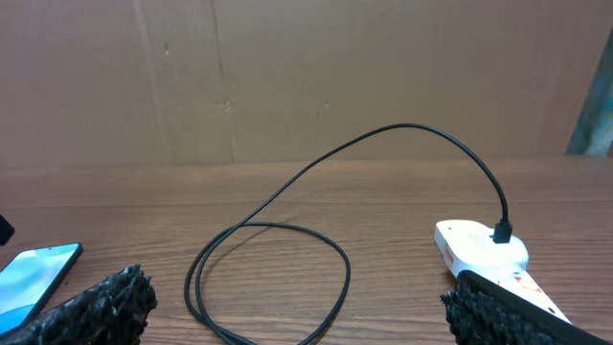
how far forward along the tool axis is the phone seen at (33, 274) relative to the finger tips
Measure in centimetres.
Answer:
20.2cm forward.
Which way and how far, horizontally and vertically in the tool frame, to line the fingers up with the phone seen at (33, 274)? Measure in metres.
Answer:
Move 0.316m left and 0.187m down.
